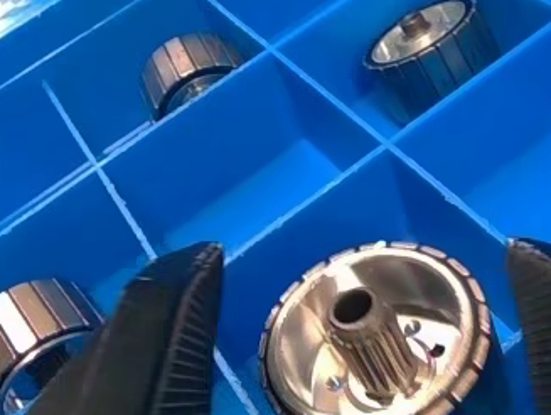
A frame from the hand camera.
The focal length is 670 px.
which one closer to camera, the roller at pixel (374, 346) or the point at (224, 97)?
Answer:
The roller at pixel (374, 346).
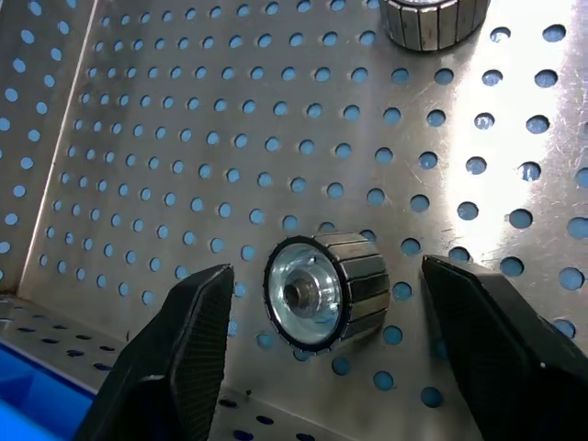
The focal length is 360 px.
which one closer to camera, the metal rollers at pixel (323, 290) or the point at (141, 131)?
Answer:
The metal rollers at pixel (323, 290).
